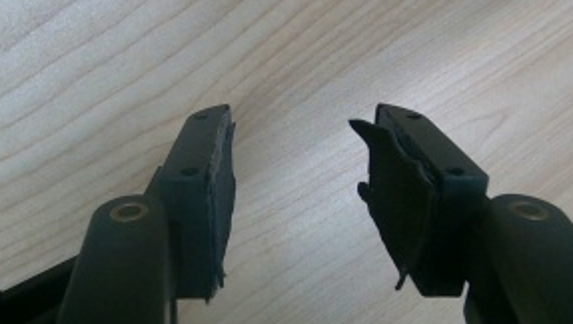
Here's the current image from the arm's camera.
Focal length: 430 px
Relative to the camera, is point x=392, y=43 farther off than point x=112, y=247? yes
Depth of point x=298, y=161 minus depth of point x=494, y=309? about 9.0 centimeters
Between point x=494, y=309 and point x=392, y=43, how far is it? about 11.9 centimeters
For the log: distance between point x=524, y=45 and point x=380, y=213? about 11.9 centimeters
How far would I have to move to get from point x=298, y=161 to point x=104, y=131 in a straight line? about 6.9 centimeters
I want to know how far point x=524, y=45 is from the camera. about 17.9 centimeters
What is the depth value of point x=380, y=213? about 10.9 centimeters
